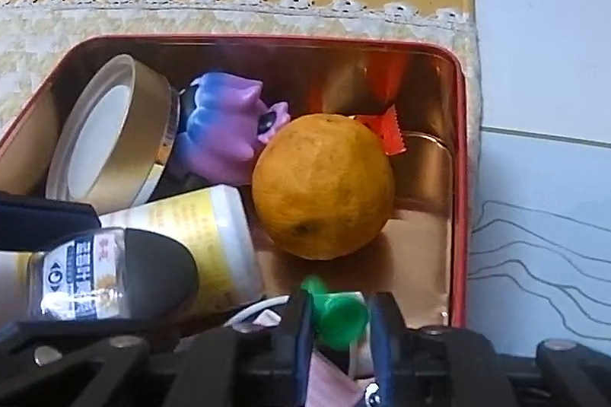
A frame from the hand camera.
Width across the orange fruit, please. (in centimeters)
5.1cm
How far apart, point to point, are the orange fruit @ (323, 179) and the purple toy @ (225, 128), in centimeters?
5.3cm
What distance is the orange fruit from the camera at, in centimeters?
19.3cm
